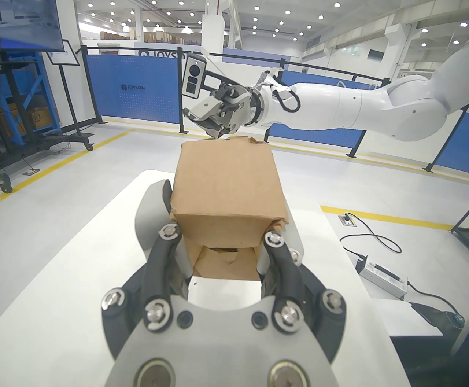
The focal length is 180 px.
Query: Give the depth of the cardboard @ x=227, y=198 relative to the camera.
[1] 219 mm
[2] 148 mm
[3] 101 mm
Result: [3] 101 mm
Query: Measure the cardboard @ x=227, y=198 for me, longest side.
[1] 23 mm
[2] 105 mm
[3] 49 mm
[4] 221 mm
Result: [2] 105 mm
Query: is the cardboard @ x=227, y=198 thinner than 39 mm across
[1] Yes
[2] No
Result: [2] No
